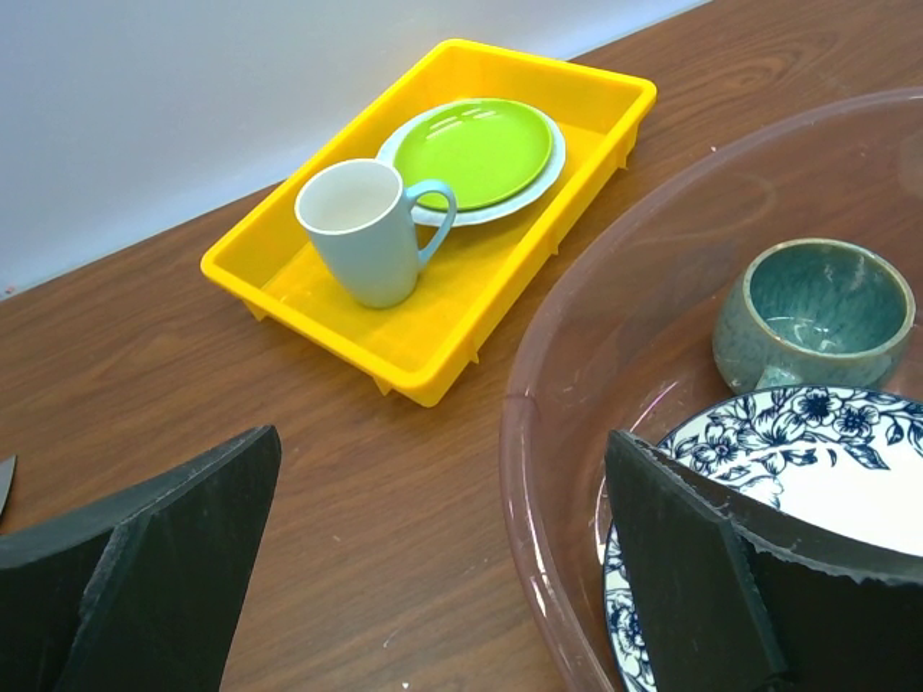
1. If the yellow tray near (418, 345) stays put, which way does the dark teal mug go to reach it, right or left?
Left
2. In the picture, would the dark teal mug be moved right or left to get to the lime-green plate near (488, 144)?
Left
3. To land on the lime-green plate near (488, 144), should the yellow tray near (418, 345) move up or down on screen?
Up
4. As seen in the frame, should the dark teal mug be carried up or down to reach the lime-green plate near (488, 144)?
Up
